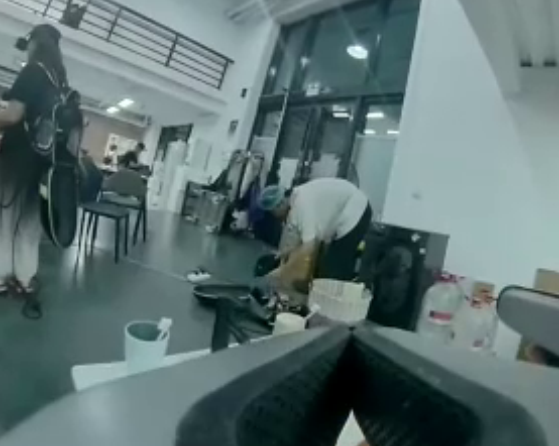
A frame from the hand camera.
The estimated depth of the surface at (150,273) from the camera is 259.5 centimetres.
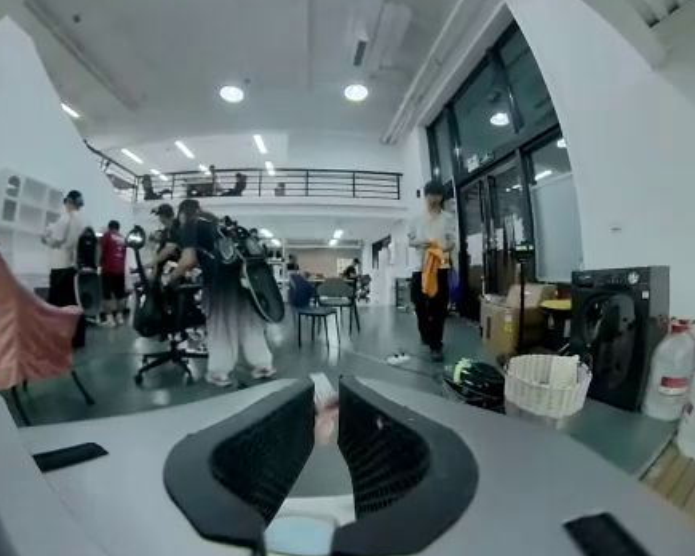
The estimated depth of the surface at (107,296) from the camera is 281.8 centimetres.
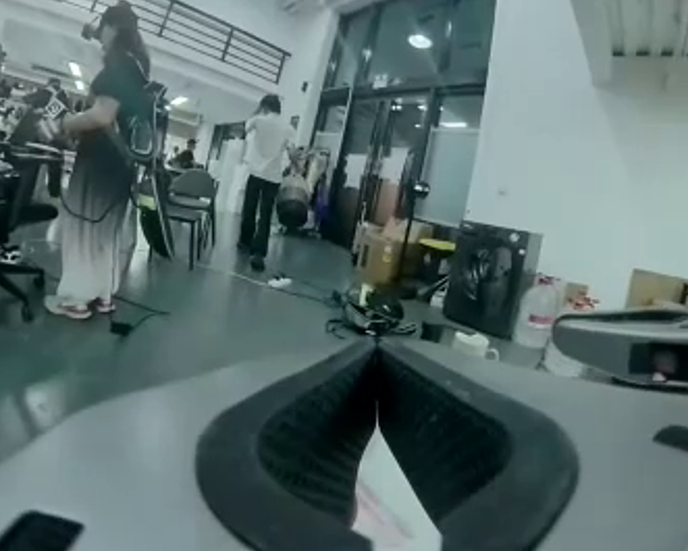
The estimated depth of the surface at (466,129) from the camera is 337.2 centimetres.
